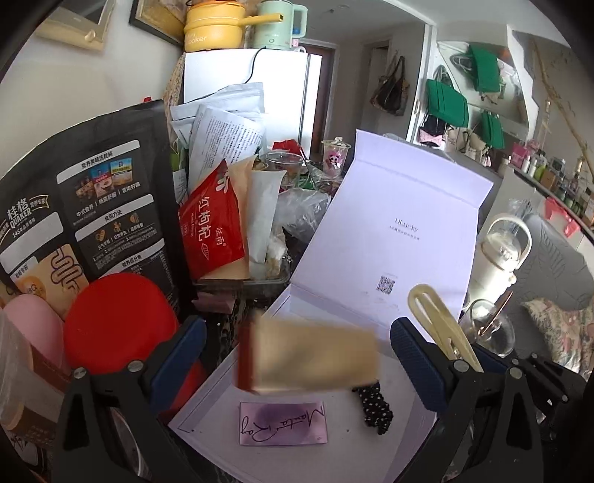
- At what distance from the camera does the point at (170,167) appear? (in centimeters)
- 18.6 centimeters, roughly.
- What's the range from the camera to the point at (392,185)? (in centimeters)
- About 31.0 centimeters.
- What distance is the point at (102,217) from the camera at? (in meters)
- It's about 0.147 meters away.
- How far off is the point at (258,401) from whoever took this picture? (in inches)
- It's about 8.4 inches away.
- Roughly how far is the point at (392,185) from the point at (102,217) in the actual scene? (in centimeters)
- I get 36.3 centimeters.
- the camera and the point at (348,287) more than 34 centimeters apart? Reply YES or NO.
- NO
